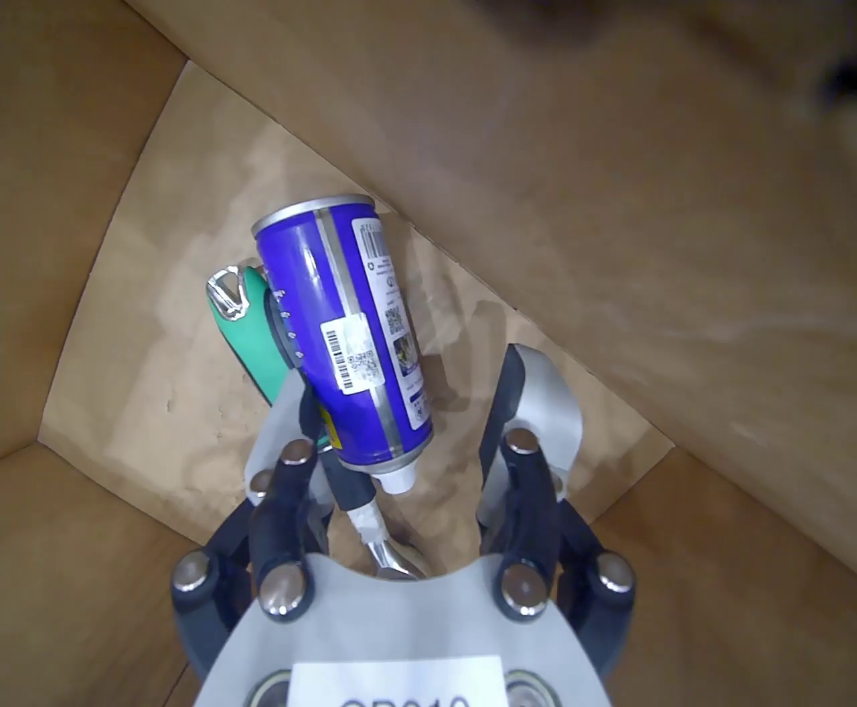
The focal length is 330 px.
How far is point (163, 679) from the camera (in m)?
0.133
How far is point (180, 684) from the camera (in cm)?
13.6
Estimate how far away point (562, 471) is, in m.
0.085
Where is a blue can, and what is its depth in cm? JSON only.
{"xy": [323, 251], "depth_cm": 10.3}
